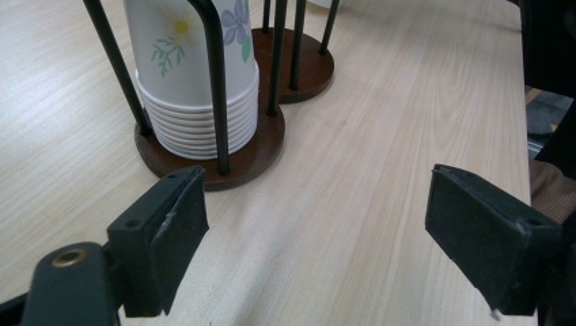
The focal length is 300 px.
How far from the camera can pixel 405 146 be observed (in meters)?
0.238

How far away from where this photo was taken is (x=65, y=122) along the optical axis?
0.217 metres

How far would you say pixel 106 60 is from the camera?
265mm

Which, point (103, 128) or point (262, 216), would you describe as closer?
point (262, 216)

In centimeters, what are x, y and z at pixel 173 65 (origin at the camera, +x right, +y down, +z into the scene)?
(-5.6, -4.7, 14.2)

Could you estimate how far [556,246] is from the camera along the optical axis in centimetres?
6.2

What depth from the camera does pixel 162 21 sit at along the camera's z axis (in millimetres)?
127

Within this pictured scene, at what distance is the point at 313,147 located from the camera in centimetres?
22.7

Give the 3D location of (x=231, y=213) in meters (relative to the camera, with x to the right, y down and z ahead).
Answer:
(-0.036, 0.032, 0.186)

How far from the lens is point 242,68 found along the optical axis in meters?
0.160

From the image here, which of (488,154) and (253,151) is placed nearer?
(253,151)

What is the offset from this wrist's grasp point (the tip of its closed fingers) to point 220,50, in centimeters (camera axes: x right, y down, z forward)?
(-3.6, -5.2, 0.2)

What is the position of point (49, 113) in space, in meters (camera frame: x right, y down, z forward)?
(-0.180, -0.038, 0.221)

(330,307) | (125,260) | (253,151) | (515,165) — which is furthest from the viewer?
(515,165)

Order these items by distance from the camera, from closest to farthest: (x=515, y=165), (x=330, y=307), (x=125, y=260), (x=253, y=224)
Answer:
(x=125, y=260), (x=330, y=307), (x=253, y=224), (x=515, y=165)

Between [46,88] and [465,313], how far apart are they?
13.20 inches

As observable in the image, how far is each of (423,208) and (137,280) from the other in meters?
0.187

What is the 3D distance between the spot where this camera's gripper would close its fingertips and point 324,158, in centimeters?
11.0

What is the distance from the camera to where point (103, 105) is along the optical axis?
0.760ft

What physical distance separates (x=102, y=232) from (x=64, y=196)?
0.039 m

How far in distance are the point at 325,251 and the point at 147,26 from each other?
0.151 meters

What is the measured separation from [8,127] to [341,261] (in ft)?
0.816

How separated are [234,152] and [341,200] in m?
0.080

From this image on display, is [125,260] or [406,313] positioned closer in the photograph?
[125,260]

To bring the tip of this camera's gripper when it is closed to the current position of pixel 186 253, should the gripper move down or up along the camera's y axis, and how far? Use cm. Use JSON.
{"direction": "down", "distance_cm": 1.9}

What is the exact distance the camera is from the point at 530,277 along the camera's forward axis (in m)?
0.065

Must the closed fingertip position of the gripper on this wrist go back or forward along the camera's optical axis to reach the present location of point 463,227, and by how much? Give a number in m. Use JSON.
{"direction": "back", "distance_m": 0.032}
